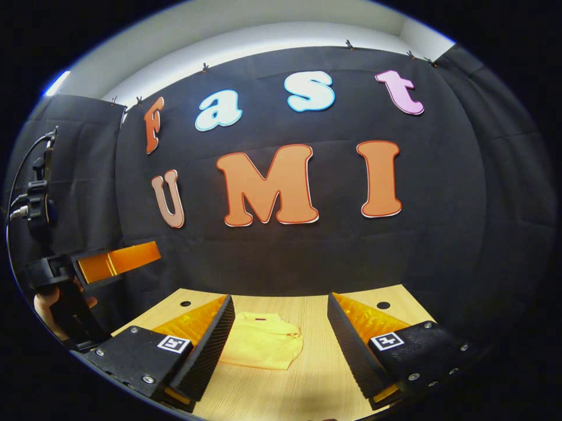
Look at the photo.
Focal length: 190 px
Question: what is distance between the shirt at (263, 347) and the wall at (427, 263)
Reply in plain English.
Answer: Roughly 709 mm.

Question: what is distance between the point at (412, 233) and the point at (324, 221)
Reply in plain English.
Answer: Roughly 351 mm.

Question: what is distance between the point at (160, 306) and the point at (314, 207)
Reply in plain English.
Answer: Roughly 823 mm.

Question: what is distance between the point at (418, 289) and the point at (317, 261)
Reply in plain English.
Answer: Roughly 531 mm.

Question: the camera and the wall at (427, 263) more than 1000 mm apart?
Answer: no

